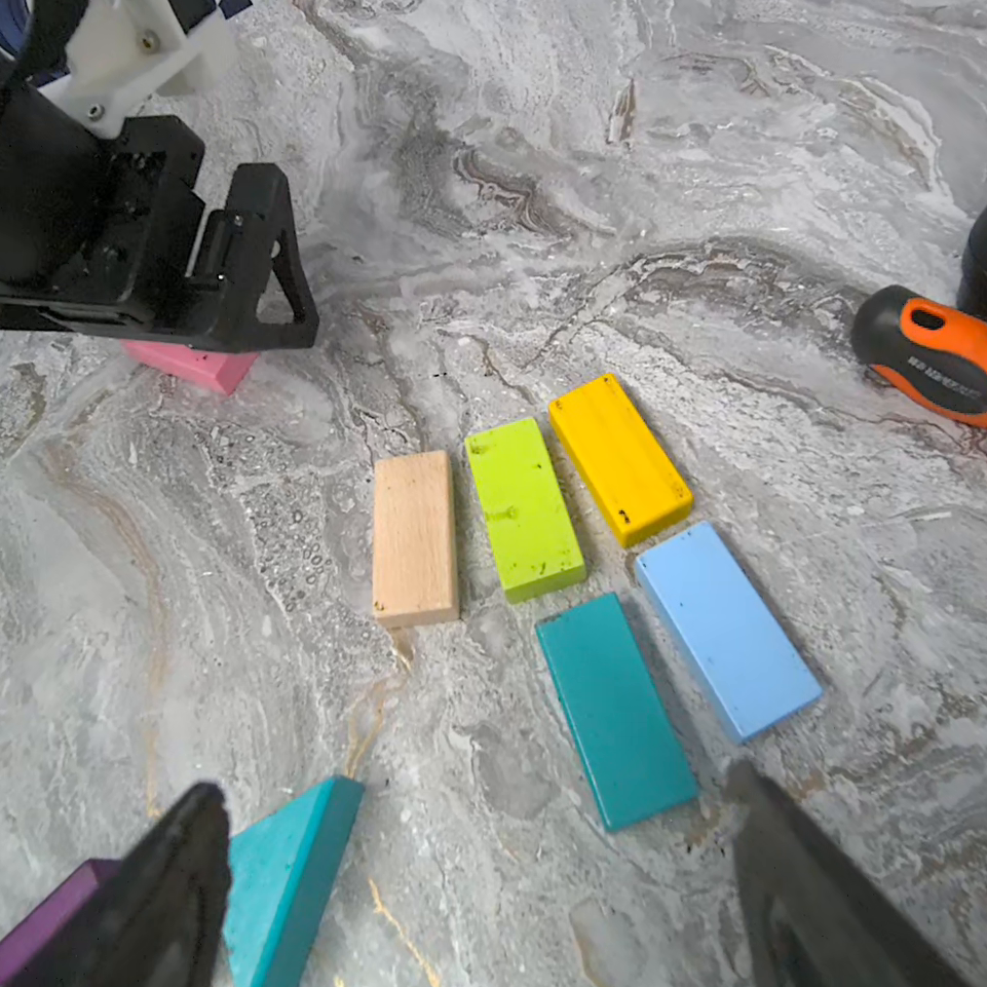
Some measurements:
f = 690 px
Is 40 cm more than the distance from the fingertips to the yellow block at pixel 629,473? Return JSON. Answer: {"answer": true}
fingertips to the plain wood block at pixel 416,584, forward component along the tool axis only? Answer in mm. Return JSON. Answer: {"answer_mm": 130}
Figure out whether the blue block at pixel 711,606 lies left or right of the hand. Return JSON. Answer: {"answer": "right"}
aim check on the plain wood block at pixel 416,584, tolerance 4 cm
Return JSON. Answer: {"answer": false}
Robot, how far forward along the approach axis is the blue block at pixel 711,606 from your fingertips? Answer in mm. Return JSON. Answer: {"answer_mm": 113}
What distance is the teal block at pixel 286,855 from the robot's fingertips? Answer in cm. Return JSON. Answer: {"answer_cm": 12}
